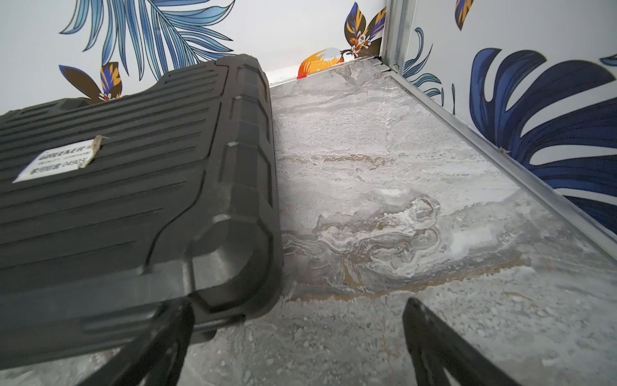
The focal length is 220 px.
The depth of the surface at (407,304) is 3.7 in.
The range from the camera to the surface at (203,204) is 4.6 in.
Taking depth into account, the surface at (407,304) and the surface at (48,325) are 6.4 in apart.
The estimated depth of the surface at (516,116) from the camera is 9.3 in.
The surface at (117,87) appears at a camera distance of 15.3 in.
